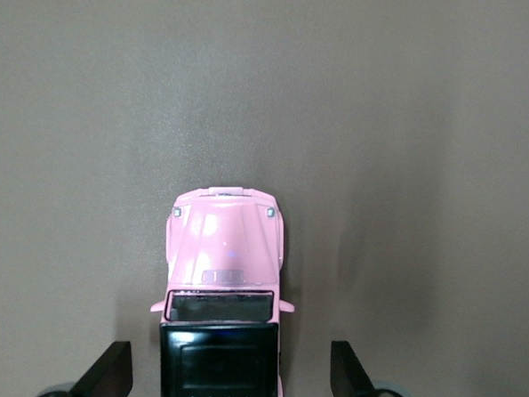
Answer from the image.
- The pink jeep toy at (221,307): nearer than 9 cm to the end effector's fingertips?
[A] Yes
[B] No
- [A]
